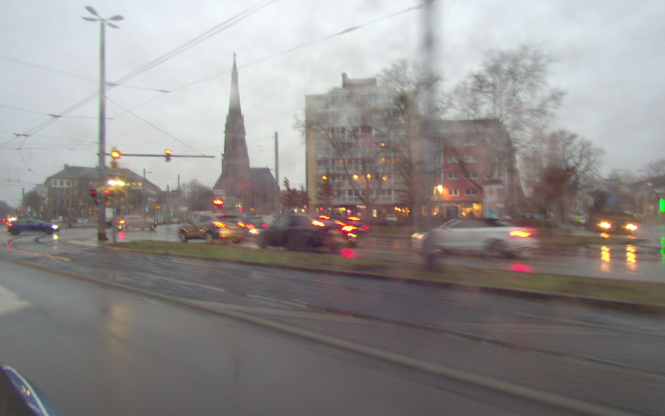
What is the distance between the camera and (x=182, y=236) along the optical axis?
20674mm

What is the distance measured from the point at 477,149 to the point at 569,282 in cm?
6268

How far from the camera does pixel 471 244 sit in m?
13.5

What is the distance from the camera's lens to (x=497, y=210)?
97.3ft

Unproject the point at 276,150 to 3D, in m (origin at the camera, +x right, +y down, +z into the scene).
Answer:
(-6.05, -5.95, 40.78)

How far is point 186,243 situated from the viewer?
18526mm

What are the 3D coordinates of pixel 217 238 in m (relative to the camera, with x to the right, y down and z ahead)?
(-5.64, 1.45, 18.63)

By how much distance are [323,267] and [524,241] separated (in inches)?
279

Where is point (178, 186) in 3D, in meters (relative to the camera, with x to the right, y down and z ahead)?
(-29.17, -4.00, 71.73)

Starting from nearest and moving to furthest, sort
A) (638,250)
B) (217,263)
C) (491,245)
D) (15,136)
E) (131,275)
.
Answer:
(131,275) < (217,263) < (491,245) < (15,136) < (638,250)

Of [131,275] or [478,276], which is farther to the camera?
[131,275]

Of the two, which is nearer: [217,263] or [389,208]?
[217,263]

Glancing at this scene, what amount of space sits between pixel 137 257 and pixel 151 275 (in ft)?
18.0

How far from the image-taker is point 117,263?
490 inches

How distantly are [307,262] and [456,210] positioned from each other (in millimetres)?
50514

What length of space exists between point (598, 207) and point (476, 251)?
24.1 meters

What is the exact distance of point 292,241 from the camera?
47.9 feet

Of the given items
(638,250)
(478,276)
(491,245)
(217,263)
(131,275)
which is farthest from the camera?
(638,250)

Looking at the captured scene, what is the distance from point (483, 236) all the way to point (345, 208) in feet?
180

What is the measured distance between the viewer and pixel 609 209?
99.4ft

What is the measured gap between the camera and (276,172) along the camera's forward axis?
40.7 metres

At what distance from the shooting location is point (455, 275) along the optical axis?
8.41m

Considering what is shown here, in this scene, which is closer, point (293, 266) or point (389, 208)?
point (293, 266)
